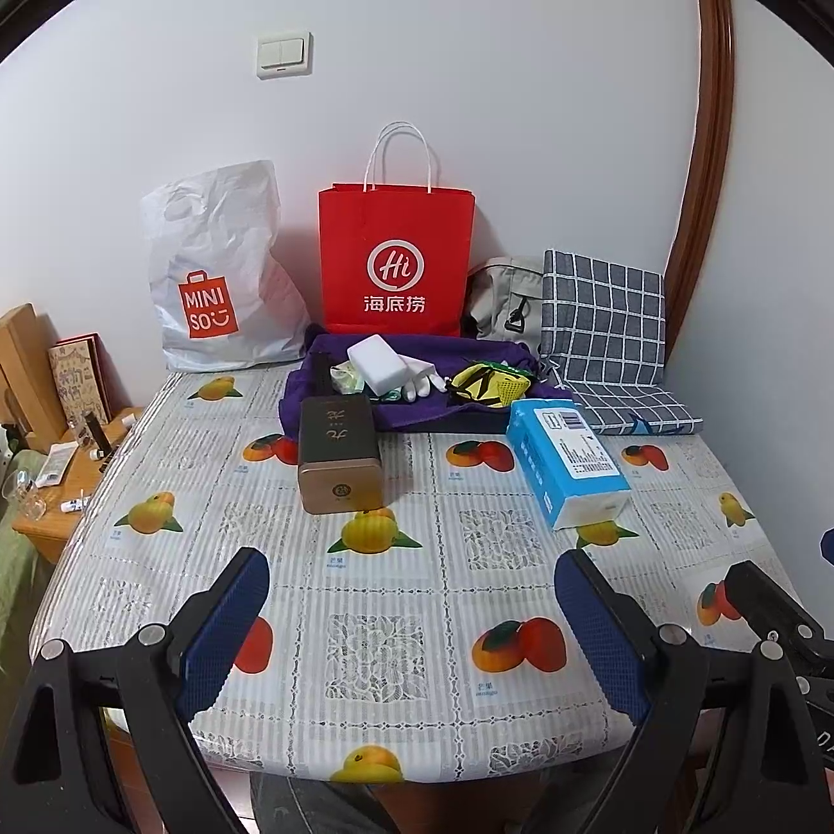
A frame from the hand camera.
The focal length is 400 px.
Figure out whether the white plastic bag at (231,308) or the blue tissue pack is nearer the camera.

The blue tissue pack.

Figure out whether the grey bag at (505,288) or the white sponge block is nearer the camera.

The white sponge block.

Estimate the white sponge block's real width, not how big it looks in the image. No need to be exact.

Approx. 6cm.

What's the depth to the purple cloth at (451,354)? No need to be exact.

Approx. 64cm.

